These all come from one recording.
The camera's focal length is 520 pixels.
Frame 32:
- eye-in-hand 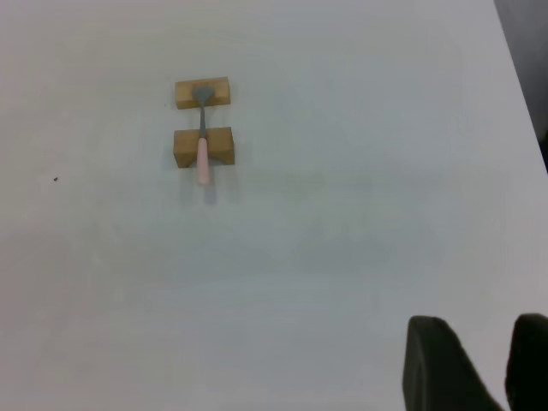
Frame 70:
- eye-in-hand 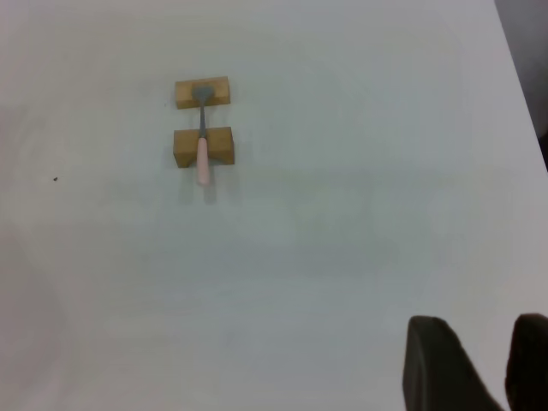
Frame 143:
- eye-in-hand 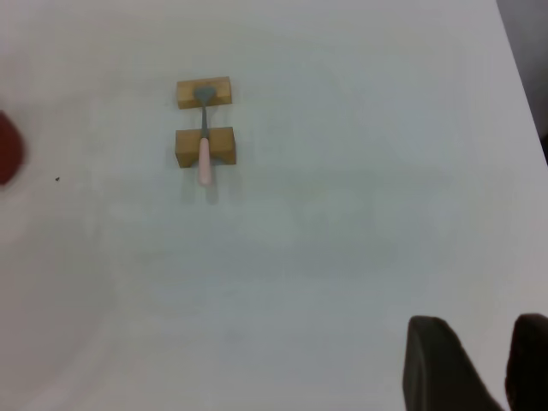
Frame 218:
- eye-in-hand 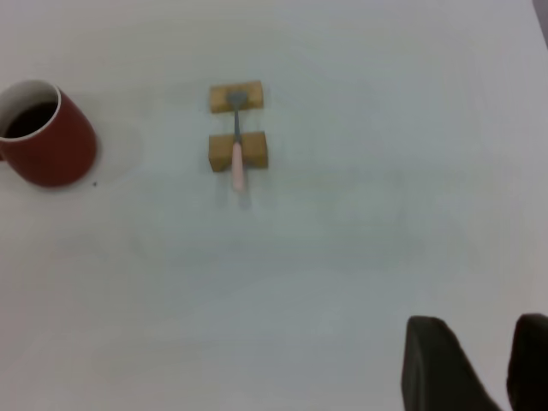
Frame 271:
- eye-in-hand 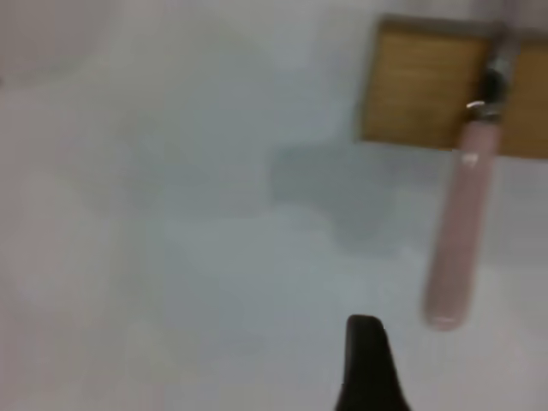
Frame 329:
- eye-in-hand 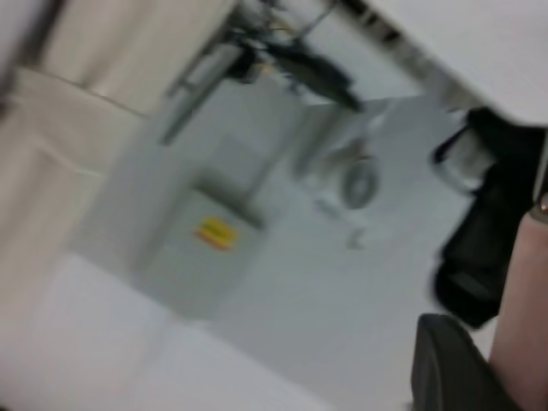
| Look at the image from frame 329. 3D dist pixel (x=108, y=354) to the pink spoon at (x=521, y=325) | 3724 mm |
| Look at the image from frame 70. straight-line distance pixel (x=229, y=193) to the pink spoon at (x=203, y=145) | 57 mm |
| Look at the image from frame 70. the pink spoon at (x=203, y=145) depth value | 546 mm |
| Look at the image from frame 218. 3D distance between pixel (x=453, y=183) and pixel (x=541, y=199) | 86 mm |
